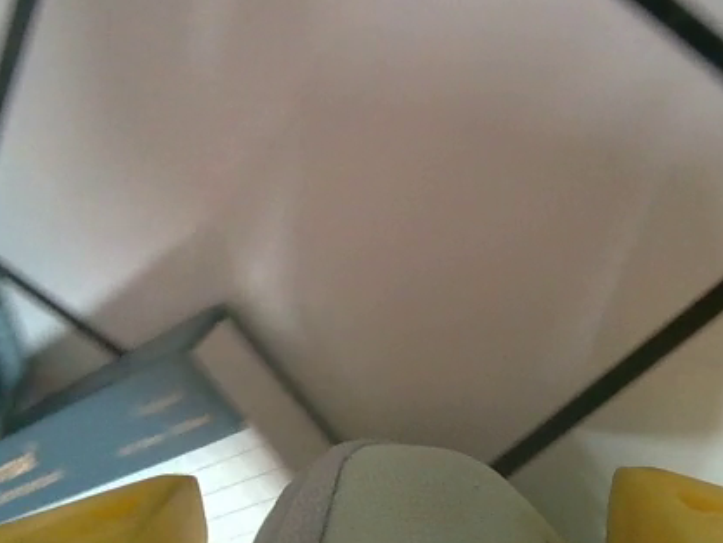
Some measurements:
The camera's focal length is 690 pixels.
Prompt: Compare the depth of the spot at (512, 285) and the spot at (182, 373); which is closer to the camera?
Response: the spot at (512, 285)

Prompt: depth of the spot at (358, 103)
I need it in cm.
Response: 9.0 centimetres

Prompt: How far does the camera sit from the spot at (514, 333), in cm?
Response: 10.0 centimetres

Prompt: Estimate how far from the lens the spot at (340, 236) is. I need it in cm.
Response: 10.1 centimetres

